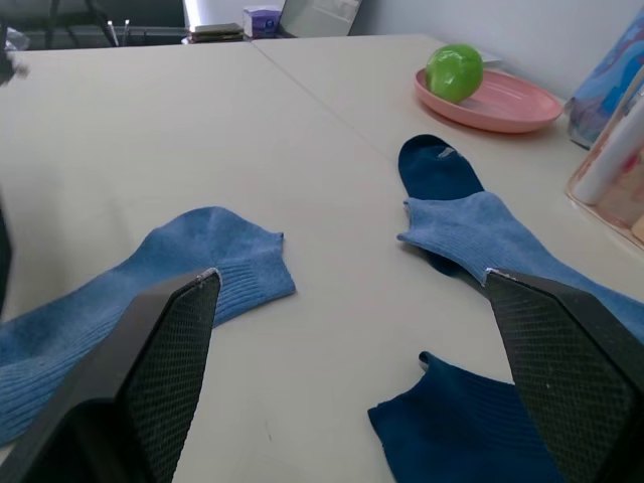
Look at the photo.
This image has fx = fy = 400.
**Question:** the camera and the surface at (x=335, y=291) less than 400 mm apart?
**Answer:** yep

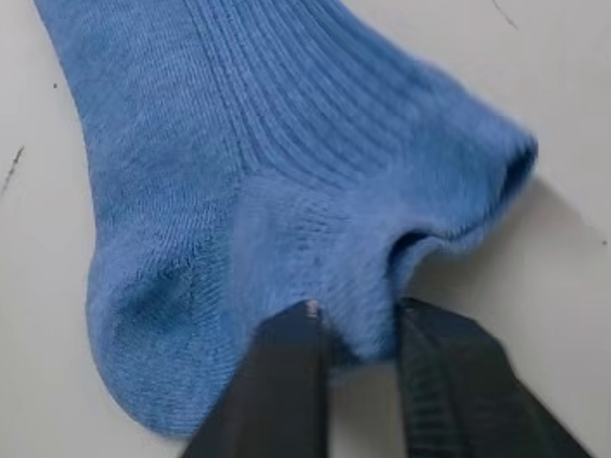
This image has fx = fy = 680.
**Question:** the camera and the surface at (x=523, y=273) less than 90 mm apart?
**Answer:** nope

